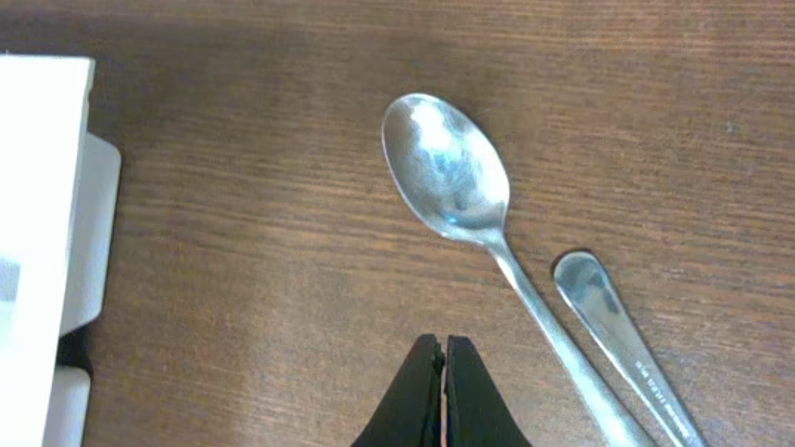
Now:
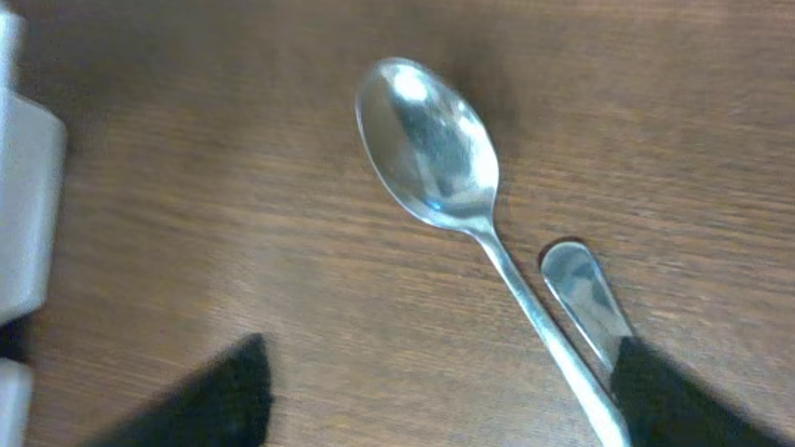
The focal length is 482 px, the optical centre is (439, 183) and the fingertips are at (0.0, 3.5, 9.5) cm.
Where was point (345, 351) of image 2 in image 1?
[377, 355]
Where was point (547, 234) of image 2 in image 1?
[558, 245]
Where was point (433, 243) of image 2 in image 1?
[454, 255]
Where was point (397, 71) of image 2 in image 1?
[418, 104]
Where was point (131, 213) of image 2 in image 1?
[179, 233]
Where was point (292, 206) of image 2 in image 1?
[325, 224]
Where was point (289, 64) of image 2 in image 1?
[322, 96]
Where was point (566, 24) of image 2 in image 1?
[570, 55]
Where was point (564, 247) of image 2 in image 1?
[574, 258]
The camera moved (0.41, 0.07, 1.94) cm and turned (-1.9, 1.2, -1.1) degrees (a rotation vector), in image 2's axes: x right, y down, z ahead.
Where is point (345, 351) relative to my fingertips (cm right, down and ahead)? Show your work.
In image 1: (377, 355)
Lens distortion: small
Corrected for the turn = (377, 355) rotated by (1.9, -1.2, 1.1) degrees = (364, 336)
Parallax in x = 364 - 345 = 19 px
Pixels from centre = 364 - 439 = -75 px
Depth = (focal length * move right - pixels from centre * move ahead) / parallax = (482 * 0.41 - (-75) * 1.94) / 19 = (197.62 - (-145.5)) / 19 = 343.12 / 19 = 18.1 cm
Right of the camera = (x - centre x) * depth / focal length = (345 - 439) * 18.1 / 482 = -3.5 cm
Down from the camera = (y - centre y) * depth / focal length = (351 - 183) * 18.1 / 482 = 6.3 cm
Offset = (right, down, depth) - fingertips = (-3.5, 6.3, 18.1) - (0.0, 3.5, 9.5) = (-3.5, 2.8, 8.6) cm
Between the fingers? no
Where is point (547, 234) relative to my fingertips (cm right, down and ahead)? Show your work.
In image 1: (558, 245)
Lens distortion: small
Corrected for the turn = (558, 245) rotated by (1.9, -1.2, 1.1) degrees = (546, 231)
Parallax in y = 231 - 234 = -3 px, too small to triangulate
Depth ≈ 17.7 cm
Right of the camera = (x - centre x) * depth / focal length = (547 - 439) * 17.7 / 482 = 4.0 cm
Down from the camera = (y - centre y) * depth / focal length = (234 - 183) * 17.7 / 482 = 1.9 cm
Offset = (right, down, depth) - fingertips = (4.0, 1.9, 17.7) - (0.0, 3.5, 9.5) = (4.0, -1.6, 8.2) cm
Between the fingers? no
